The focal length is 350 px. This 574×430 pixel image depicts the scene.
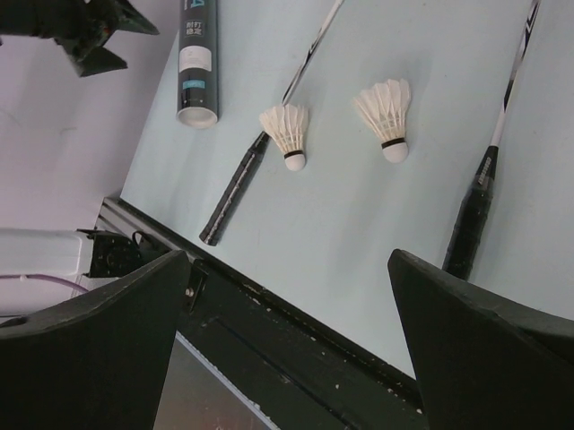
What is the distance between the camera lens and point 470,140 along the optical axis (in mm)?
356

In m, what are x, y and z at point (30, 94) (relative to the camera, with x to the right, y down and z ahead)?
(-0.484, -0.229, 0.644)

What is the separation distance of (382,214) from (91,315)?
0.354 metres

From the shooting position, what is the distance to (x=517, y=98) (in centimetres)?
33.7

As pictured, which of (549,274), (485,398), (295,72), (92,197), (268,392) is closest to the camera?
(485,398)

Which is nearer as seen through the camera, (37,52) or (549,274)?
(549,274)

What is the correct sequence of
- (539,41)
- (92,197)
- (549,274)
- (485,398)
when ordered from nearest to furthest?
(485,398), (549,274), (539,41), (92,197)

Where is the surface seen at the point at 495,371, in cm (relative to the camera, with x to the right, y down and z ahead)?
(4.4, 3.3, 7.4)

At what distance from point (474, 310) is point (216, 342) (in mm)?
485

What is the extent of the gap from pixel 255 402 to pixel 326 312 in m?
0.159

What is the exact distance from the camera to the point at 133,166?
75.3 cm

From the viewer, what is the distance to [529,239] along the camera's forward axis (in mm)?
312

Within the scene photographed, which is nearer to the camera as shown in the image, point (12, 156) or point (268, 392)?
point (268, 392)

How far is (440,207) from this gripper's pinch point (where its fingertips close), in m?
0.266

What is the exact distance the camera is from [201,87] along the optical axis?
570mm

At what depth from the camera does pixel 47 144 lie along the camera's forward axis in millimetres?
689

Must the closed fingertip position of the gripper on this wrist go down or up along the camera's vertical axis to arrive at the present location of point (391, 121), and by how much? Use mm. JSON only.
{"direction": "up", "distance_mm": 121}

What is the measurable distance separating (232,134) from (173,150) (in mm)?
163

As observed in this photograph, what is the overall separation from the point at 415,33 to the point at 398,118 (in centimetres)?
12.1

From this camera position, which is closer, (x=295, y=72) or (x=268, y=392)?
(x=268, y=392)

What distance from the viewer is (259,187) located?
519 mm

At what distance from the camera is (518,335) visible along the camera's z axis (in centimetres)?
6.6

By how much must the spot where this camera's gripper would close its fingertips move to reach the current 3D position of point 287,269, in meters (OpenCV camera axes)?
(-0.003, 0.052, 0.317)

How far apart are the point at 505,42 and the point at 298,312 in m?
0.377

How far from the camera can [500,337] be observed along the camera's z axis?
0.072 m

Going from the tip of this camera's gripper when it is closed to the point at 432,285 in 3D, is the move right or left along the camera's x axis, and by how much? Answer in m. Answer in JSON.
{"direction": "right", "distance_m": 0.044}

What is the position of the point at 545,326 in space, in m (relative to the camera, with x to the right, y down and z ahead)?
(0.052, 0.022, 0.070)
